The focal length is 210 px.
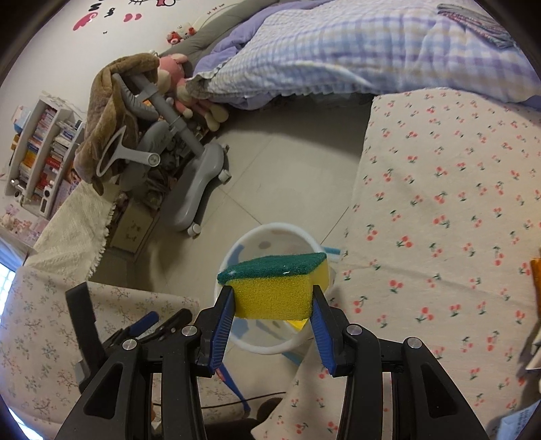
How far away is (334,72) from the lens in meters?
0.38

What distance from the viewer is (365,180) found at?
241mm

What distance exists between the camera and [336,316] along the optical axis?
86 millimetres

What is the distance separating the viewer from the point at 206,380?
1.657 ft

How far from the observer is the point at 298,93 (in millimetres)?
598

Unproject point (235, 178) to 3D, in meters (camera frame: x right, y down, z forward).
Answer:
(-0.183, -0.299, 1.006)

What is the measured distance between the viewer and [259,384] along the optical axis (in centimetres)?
52.7

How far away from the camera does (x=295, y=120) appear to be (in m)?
0.92

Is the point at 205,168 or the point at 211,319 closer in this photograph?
the point at 211,319

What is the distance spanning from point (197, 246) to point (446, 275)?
98.5 centimetres

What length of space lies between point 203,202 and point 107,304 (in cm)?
78.8

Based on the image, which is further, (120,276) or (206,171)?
(120,276)

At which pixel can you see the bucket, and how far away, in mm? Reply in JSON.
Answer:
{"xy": [271, 230], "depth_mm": 315}

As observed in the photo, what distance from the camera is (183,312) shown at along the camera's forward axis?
219 mm

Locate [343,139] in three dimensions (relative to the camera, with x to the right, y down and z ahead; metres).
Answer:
(0.270, -0.377, 0.700)

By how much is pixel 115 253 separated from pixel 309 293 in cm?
178.7

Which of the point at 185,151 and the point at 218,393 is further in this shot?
the point at 185,151

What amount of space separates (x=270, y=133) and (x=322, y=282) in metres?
1.05
